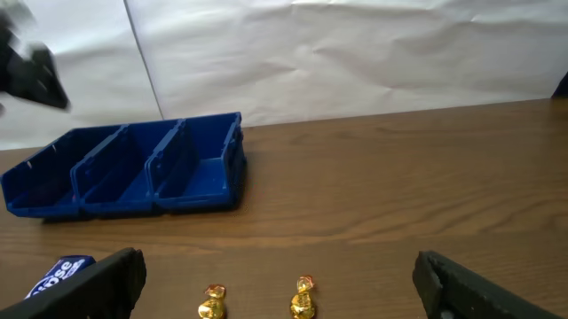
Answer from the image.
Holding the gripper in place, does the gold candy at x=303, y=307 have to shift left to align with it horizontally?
yes
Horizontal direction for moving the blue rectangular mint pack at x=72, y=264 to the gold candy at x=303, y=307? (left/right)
right
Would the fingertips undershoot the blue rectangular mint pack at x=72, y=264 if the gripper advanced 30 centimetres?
no
